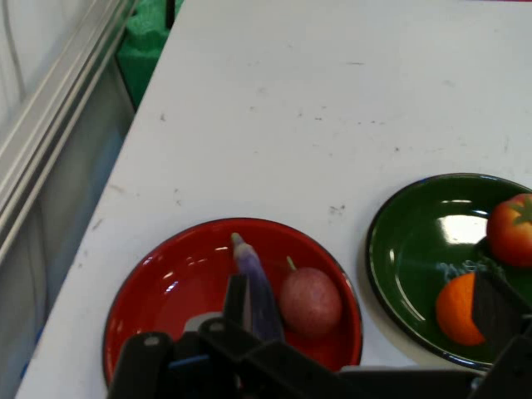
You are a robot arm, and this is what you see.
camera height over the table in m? 0.482 m
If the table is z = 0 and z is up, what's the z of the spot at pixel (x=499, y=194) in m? 0.020 m
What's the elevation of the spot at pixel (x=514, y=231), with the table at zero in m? 0.054 m
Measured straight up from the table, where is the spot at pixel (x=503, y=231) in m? 0.047 m
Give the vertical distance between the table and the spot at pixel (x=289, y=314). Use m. 0.040 m
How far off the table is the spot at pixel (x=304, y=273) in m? 0.050 m
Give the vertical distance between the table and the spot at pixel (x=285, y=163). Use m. 0.000 m
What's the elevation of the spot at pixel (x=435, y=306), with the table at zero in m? 0.000 m
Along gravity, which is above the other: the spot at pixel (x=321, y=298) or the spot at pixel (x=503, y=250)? the spot at pixel (x=321, y=298)
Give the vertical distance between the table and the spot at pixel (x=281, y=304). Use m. 0.038 m
